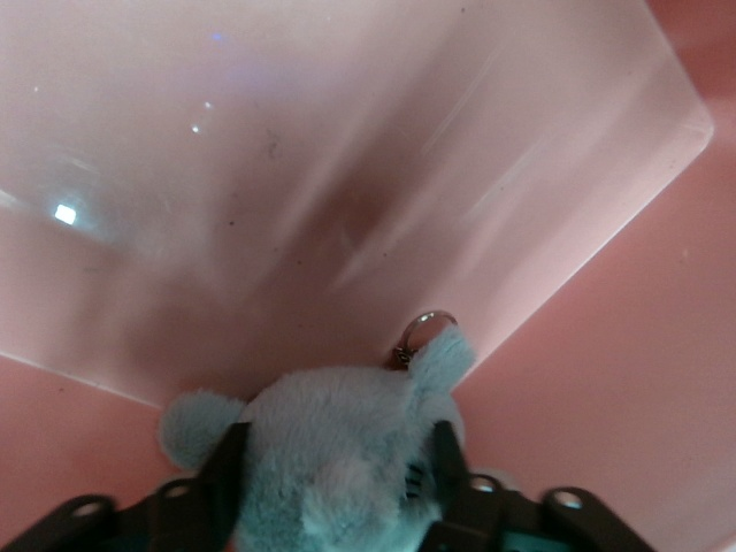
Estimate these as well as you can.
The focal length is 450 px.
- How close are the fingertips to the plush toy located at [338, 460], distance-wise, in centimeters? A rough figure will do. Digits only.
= 3
